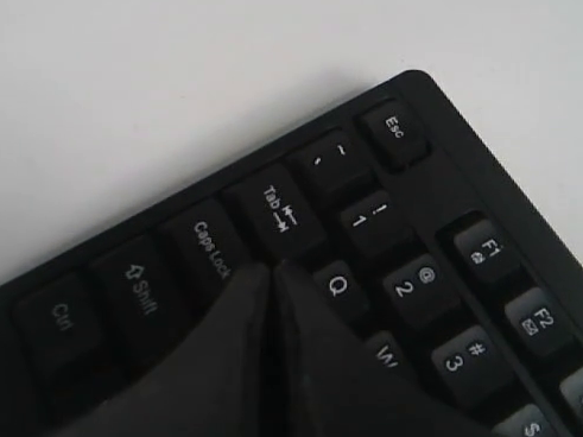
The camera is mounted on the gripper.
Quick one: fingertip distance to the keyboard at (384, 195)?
4.8 centimeters from the fingertips.
